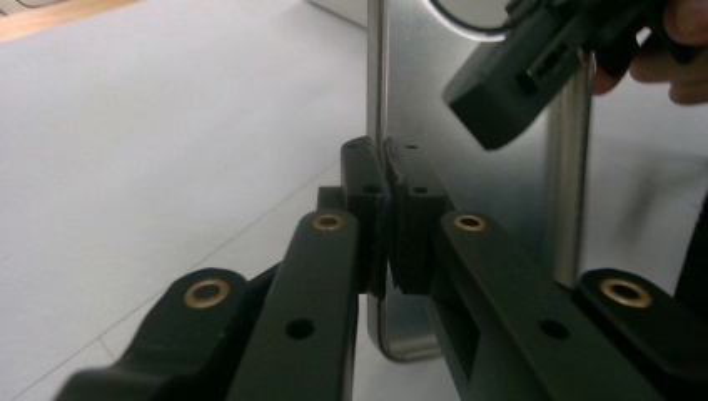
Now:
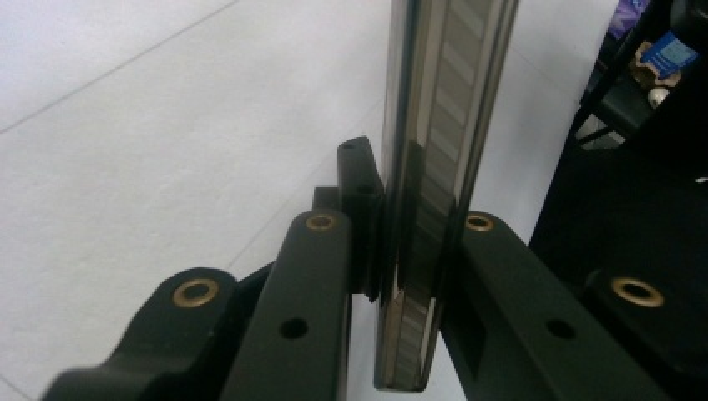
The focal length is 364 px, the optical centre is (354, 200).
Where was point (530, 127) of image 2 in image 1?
[634, 238]
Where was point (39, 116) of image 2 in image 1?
[215, 252]
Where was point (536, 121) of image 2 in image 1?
[642, 231]
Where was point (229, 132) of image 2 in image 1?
hidden
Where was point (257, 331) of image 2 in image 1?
on the gripper
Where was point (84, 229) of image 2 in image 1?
hidden
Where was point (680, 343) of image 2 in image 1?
on the gripper
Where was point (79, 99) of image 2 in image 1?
[240, 238]
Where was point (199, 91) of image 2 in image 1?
hidden
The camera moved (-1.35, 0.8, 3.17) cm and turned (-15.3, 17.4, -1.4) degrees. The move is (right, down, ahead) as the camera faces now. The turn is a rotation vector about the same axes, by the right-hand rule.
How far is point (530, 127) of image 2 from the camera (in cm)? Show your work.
Same point in image 1: (634, 238)
Lens distortion: small
Without the rotation = (634, 238) rotated by (15.3, -17.4, 1.4) degrees = (489, 146)
Parallax in x = 489 − 530 = -41 px
Pixels from centre = 489 − 354 = 135 px
Depth = (focal length × move right − pixels from centre × move ahead) / parallax = (364 × (-1.35) − 135 × 3.17) / (-41) = (-491.4 − 427.95) / (-41) = -919.35 / (-41) = 22.4 cm
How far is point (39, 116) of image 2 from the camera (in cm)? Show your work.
Same point in image 1: (215, 252)
Lens distortion: small
Without the rotation = (215, 252) rotated by (15.3, -17.4, 1.4) degrees = (66, 148)
Parallax in y = 148 − 116 = 32 px
Pixels from centre = 148 − 200 = -52 px
Depth = (focal length × move down − pixels from centre × move ahead) / parallax = (364 × 0.8 − (-52) × 3.17) / 32 = (291.2 − (-164.84)) / 32 = 456.04 / 32 = 14.3 cm
